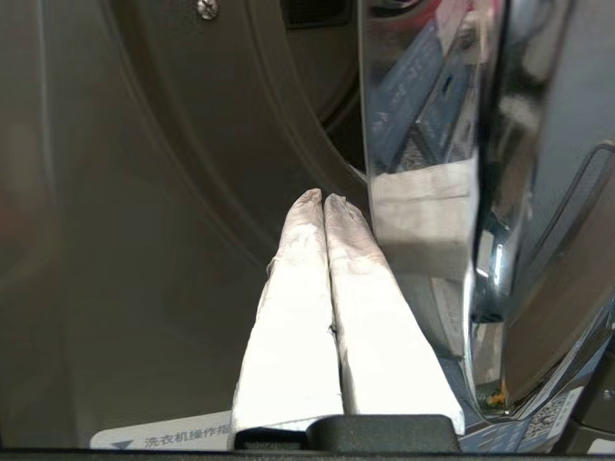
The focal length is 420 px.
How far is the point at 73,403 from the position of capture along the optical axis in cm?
22.4

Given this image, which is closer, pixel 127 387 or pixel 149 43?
pixel 149 43

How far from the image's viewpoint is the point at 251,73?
0.21 metres

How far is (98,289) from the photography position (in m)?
0.21

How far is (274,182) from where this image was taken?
9.20 inches

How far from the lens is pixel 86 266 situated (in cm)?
20.0

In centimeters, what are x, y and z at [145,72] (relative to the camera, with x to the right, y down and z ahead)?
(-7.2, -7.1, 18.4)

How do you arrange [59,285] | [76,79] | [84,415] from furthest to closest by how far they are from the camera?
[84,415]
[59,285]
[76,79]

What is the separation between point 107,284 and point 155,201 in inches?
1.97

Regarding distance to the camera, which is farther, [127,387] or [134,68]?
[127,387]

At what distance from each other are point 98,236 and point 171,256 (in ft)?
0.12

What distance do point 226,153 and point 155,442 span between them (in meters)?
0.19

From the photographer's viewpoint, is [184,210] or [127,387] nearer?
[184,210]

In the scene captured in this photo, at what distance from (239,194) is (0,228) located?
11.2 cm

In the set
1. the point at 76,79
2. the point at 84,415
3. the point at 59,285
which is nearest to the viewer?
the point at 76,79

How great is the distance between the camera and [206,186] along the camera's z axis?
21.6cm

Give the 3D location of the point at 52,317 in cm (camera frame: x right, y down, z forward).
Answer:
(-12.7, 4.4, 20.1)

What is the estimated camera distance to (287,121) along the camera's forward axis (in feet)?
0.74

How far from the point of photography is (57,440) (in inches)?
8.94

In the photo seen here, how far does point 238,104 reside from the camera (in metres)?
0.21

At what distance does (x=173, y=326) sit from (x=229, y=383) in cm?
6.2

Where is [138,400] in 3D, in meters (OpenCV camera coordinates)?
(-0.101, 0.101, 0.242)
